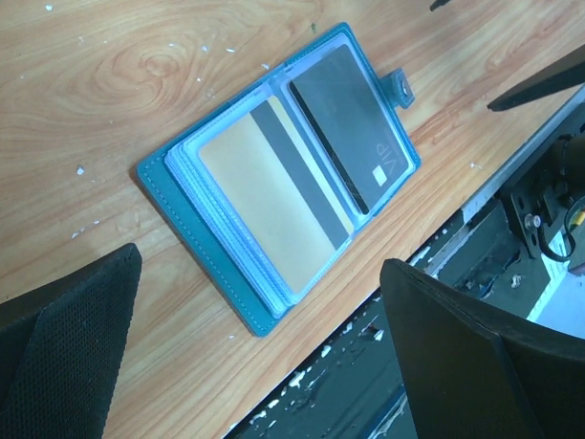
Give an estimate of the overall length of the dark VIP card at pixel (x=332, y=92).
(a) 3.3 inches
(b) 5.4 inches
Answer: a
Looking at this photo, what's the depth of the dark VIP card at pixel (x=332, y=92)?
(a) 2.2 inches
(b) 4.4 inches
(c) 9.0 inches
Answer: c
